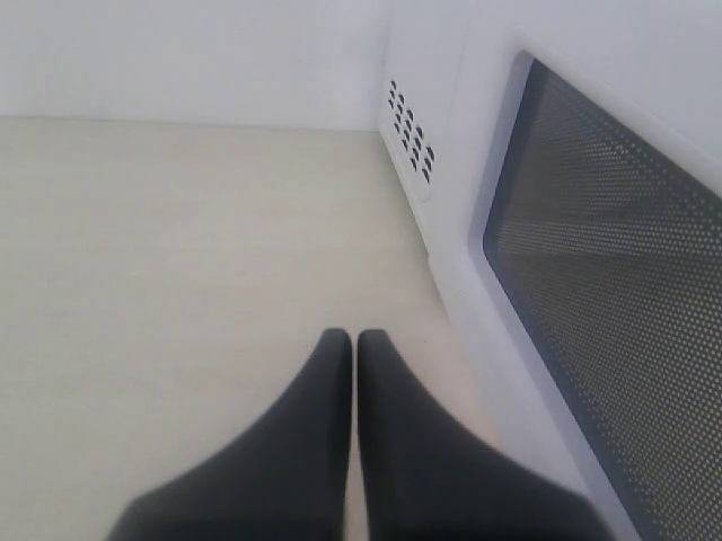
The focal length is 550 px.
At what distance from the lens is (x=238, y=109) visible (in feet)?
2.083

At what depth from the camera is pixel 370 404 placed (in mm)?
83

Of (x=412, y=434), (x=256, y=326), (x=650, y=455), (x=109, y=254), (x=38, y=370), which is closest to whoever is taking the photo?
(x=412, y=434)

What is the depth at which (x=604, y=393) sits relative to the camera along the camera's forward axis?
225 millimetres

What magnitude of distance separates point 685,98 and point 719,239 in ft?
0.142

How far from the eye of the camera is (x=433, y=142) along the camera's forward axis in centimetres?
43.4

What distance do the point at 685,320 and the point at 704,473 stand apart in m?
0.048

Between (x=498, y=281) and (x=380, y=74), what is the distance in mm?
375

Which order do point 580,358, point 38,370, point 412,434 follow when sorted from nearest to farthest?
point 412,434 → point 580,358 → point 38,370

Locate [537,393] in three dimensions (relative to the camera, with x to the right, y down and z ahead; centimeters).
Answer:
(8.7, 7.3, 27.3)

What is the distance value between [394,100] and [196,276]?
278 mm

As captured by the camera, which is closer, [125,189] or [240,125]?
[125,189]

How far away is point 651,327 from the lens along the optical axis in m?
0.198

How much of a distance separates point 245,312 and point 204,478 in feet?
1.112

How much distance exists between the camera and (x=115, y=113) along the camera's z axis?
620mm

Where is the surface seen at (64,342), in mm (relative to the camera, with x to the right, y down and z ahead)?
(-186, 61, 355)

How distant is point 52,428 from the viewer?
0.303 meters

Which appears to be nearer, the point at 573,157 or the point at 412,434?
the point at 412,434

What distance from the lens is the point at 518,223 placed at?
30.1cm

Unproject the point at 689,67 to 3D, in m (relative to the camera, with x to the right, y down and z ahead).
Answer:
(0.098, -0.053, 0.166)

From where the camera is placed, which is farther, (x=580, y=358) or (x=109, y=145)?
(x=109, y=145)

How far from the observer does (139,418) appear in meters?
0.313

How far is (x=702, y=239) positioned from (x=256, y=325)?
0.281m
